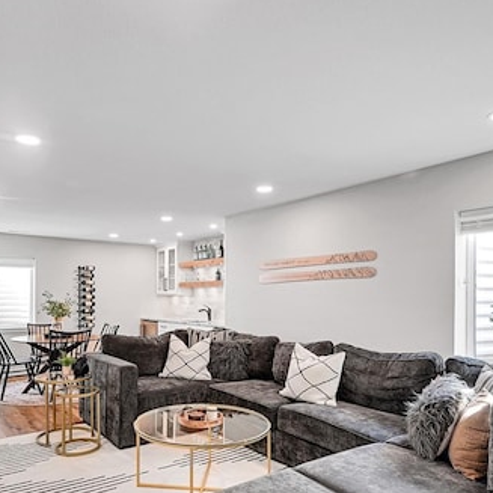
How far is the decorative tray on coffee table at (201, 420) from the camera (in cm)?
287.7
